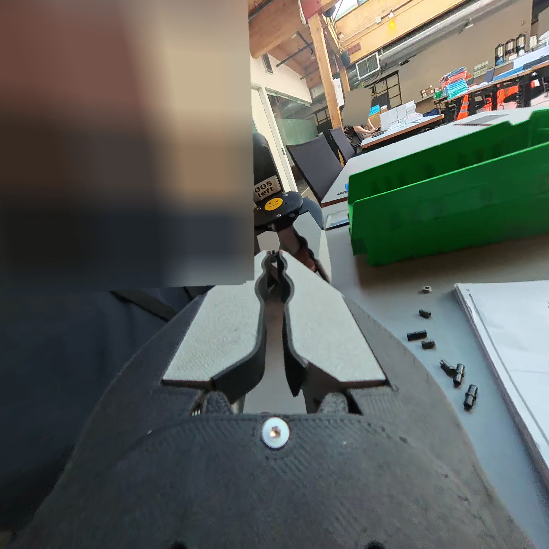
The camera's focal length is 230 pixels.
Operator: How far into the scene is pixel [272, 121], counting from the camera? Measure in inches. Roughly is fine.
Robot: About 190 inches.
Operator: From the viewpoint of this shot, is pixel [386, 263] under 18 inches away?
Robot: yes
Operator: How much distance separates the camera from pixel [385, 167]? Measure in inches. Roughly is fine.
Robot: Around 17 inches.
Operator: Determine whether pixel [423, 142] or pixel [409, 166] is closer to the camera.
Robot: I'd say pixel [409, 166].
Operator: depth check: pixel [278, 240] beyond pixel [245, 320]?
Robot: yes
Operator: Next, the distance between pixel [272, 121] and pixel [386, 263]. Measure in inches. Roughly is fine.
Robot: Roughly 217 inches.
